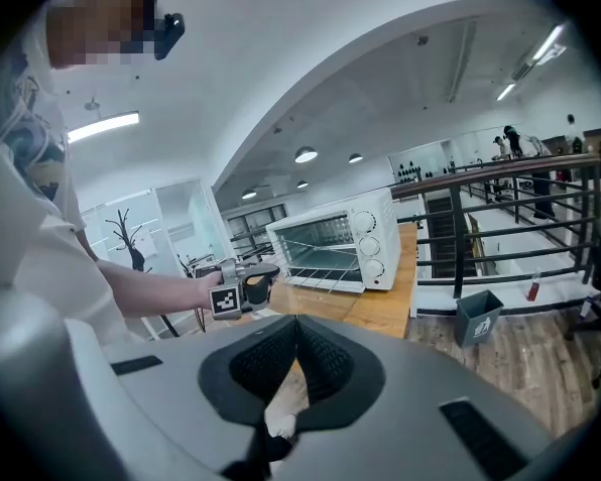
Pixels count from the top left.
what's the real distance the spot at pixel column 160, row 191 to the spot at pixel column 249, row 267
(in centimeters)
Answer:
Just about 331.7cm.
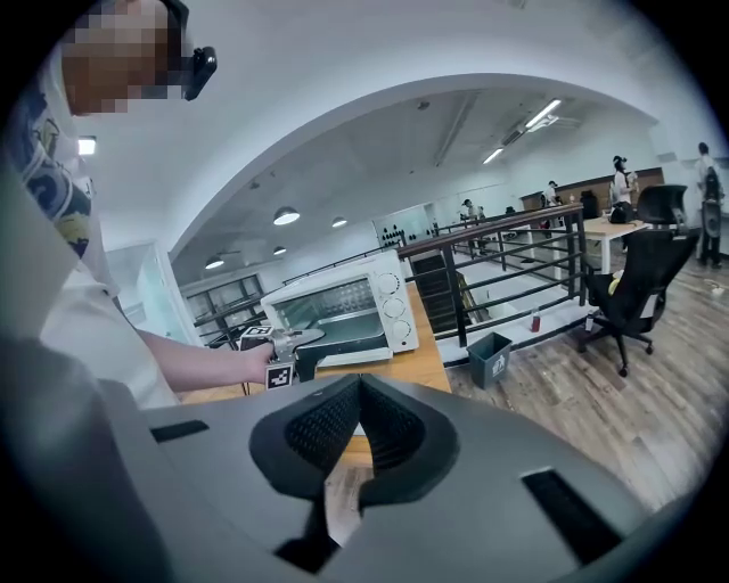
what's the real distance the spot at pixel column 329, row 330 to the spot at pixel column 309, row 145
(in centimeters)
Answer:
Just about 329.0cm.
